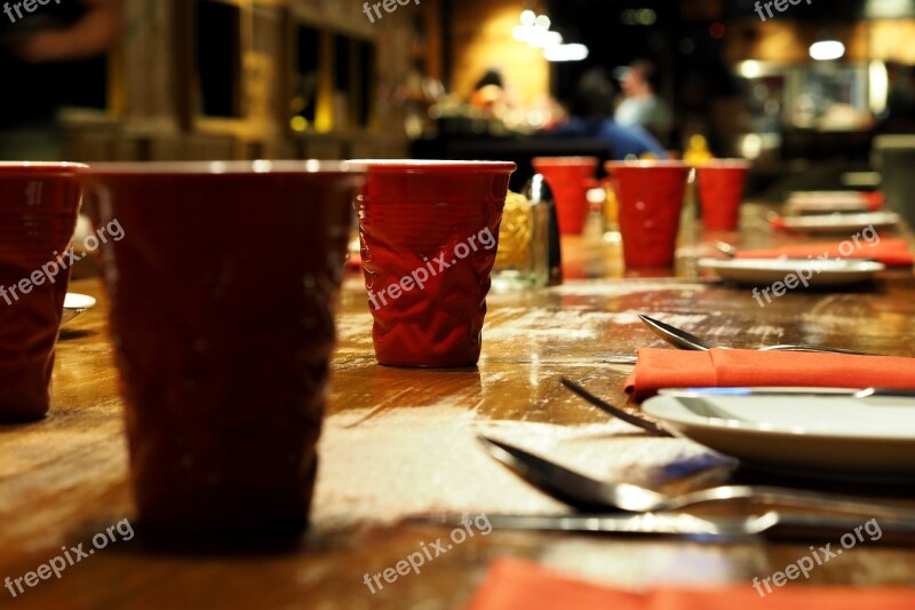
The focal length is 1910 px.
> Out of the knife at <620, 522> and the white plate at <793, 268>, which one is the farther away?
The white plate is the farther one.
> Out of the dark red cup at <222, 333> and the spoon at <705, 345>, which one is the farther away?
The spoon is the farther one.
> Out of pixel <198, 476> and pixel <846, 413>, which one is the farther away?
Pixel <846, 413> is the farther one.
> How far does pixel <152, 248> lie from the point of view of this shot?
64.0 centimetres.
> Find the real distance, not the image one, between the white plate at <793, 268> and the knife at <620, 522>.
About 96.3 centimetres.
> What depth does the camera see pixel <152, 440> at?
65.5 centimetres from the camera.
